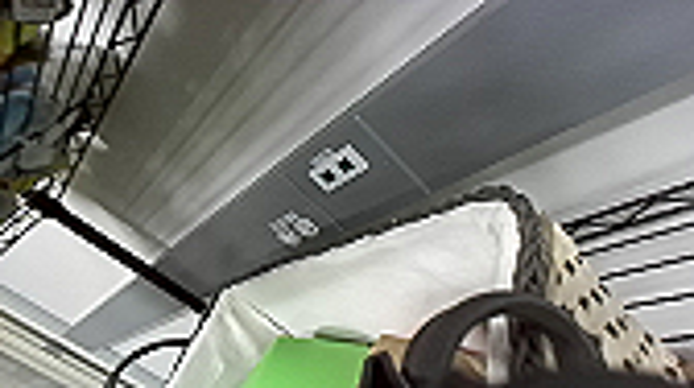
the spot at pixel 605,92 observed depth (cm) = 26.0
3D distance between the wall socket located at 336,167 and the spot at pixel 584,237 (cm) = 27.1
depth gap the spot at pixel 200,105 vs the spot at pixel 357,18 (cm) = 13.3
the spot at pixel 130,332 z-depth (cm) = 105.9
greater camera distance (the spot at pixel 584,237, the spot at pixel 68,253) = spot at pixel 68,253
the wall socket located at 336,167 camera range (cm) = 38.6
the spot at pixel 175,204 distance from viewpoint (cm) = 62.2
